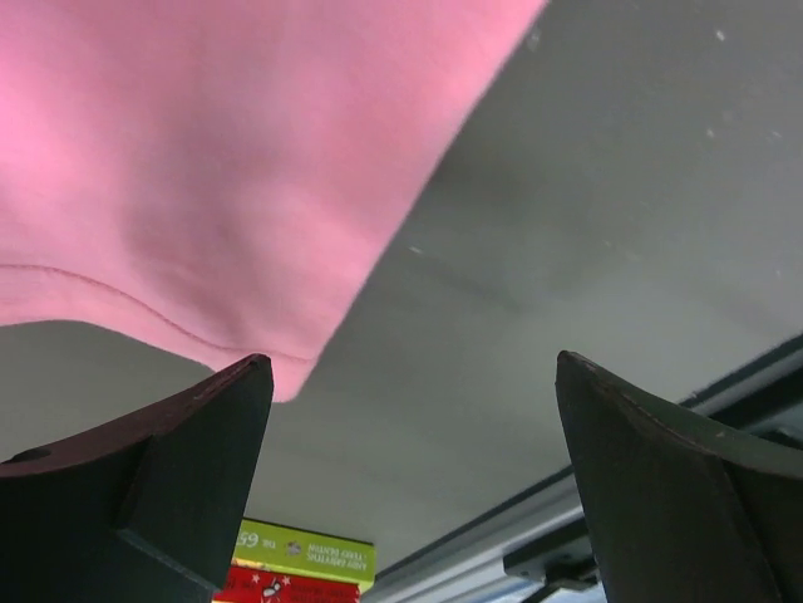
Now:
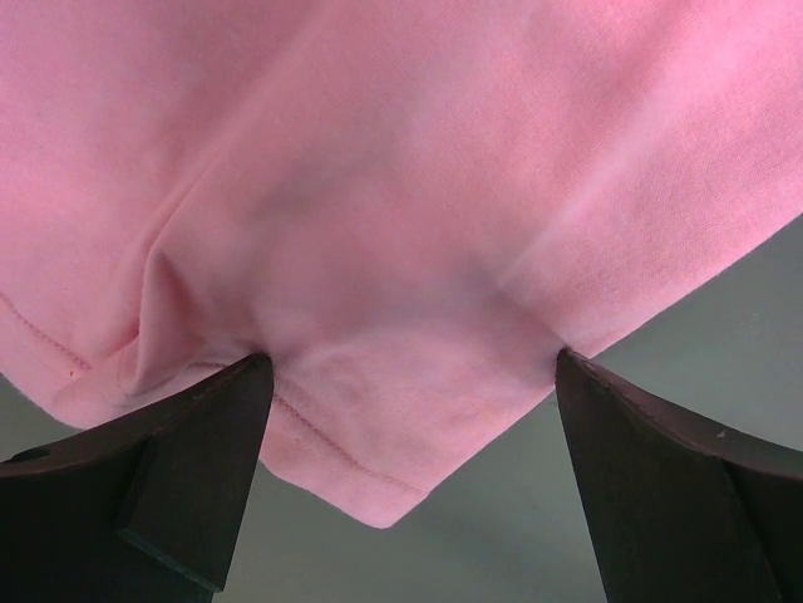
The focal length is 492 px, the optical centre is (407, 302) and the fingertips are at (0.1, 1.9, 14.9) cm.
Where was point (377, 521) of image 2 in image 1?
[284, 396]
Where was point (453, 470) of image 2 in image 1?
[331, 333]
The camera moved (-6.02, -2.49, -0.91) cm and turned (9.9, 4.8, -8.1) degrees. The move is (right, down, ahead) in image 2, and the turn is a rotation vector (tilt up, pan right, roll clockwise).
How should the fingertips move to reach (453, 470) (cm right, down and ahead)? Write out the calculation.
In image 1: (331, 333)
Lens distortion: small
Corrected for the turn = (331, 333) rotated by (-9.9, -4.8, 8.1) degrees = (276, 407)
Disparity in x = 276 - 453 = -177 px
Pixels from centre = 276 - 407 = -131 px
Depth = (focal length * move right - pixels from centre * move ahead) / disparity = (492 * (-6.02) - (-131) * (-0.91)) / (-177) = (-2961.84 - 119.21) / (-177) = -3081.05 / (-177) = 17.4 cm
Right of the camera = (x - centre x) * depth / focal length = (453 - 407) * 17.4 / 492 = 1.6 cm
Down from the camera = (y - centre y) * depth / focal length = (470 - 302) * 17.4 / 492 = 5.9 cm
Offset = (right, down, depth) - fingertips = (1.6, 5.9, 17.4) - (0.1, 1.9, 14.9) = (1.5, 4.0, 2.5) cm
Between the fingers? no
